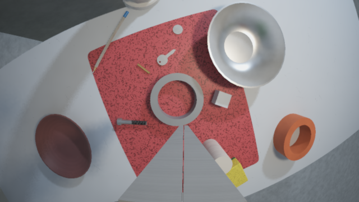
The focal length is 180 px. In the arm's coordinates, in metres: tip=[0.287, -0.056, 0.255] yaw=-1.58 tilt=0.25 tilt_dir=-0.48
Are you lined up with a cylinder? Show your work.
Cylinder: pixel (218, 155)
Where the gripper would land: (172, 100)
Gap right in the image ≈ 0.077 m
Gap up in the image ≈ -0.088 m
Image right, in the arm's axes = (cos(yaw), sin(yaw)) = (cos(-1.58), sin(-1.58)) = (-0.009, -1.000)
Image up, in the arm's axes = (-sin(yaw), cos(yaw)) = (1.000, -0.009)
Move = gap right × image right + gap up × image up = 0.077 × (-0.009, -1.000) + (-0.088) × (1.000, -0.009) = (-0.089, -0.076) m
Goal = tip + move = (0.287, -0.056) + (-0.089, -0.076) = (0.198, -0.132) m
Distance to move = √((-0.089)² + (-0.076)²) = 0.117 m
Lined up (within 0.02 m)? 0.117 ≥ 0.02, so no
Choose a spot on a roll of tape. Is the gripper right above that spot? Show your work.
Roll of tape: pixel (180, 118)
Where the gripper would land: (172, 100)
Gap right in the image ≈ 0.014 m
Gap up in the image ≈ -0.033 m
Image right, in the arm's axes = (cos(yaw), sin(yaw)) = (cos(-1.58), sin(-1.58)) = (-0.009, -1.000)
Image up, in the arm's axes = (-sin(yaw), cos(yaw)) = (1.000, -0.009)
Move = gap right × image right + gap up × image up = 0.014 × (-0.009, -1.000) + (-0.033) × (1.000, -0.009) = (-0.033, -0.014) m
Goal = tip + move = (0.287, -0.056) + (-0.033, -0.014) = (0.254, -0.070) m
Distance to move = √((-0.033)² + (-0.014)²) = 0.036 m
Lined up (within 0.02 m)? 0.036 ≥ 0.02, so no
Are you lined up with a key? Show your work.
Key: pixel (164, 58)
Where the gripper would land: (172, 100)
Gap right in the image ≈ -0.016 m
Gap up in the image ≈ 0.086 m
Image right, in the arm's axes = (cos(yaw), sin(yaw)) = (cos(-1.58), sin(-1.58)) = (-0.009, -1.000)
Image up, in the arm's axes = (-sin(yaw), cos(yaw)) = (1.000, -0.009)
Move = gap right × image right + gap up × image up = -0.016 × (-0.009, -1.000) + 0.086 × (1.000, -0.009) = (0.086, 0.015) m
Goal = tip + move = (0.287, -0.056) + (0.086, 0.015) = (0.373, -0.041) m
Distance to move = √(0.086² + 0.015²) = 0.087 m
Lined up (within 0.02 m)? 0.087 ≥ 0.02, so no
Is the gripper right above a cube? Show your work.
Cube: pixel (221, 98)
Where the gripper would land: (172, 100)
Gap right in the image ≈ 0.094 m
Gap up in the image ≈ 0.006 m
Image right, in the arm's axes = (cos(yaw), sin(yaw)) = (cos(-1.58), sin(-1.58)) = (-0.009, -1.000)
Image up, in the arm's axes = (-sin(yaw), cos(yaw)) = (1.000, -0.009)
Move = gap right × image right + gap up × image up = 0.094 × (-0.009, -1.000) + 0.006 × (1.000, -0.009) = (0.005, -0.094) m
Goal = tip + move = (0.287, -0.056) + (0.005, -0.094) = (0.292, -0.150) m
Distance to move = √(0.005² + (-0.094)²) = 0.094 m
Lined up (within 0.02 m)? 0.094 ≥ 0.02, so no
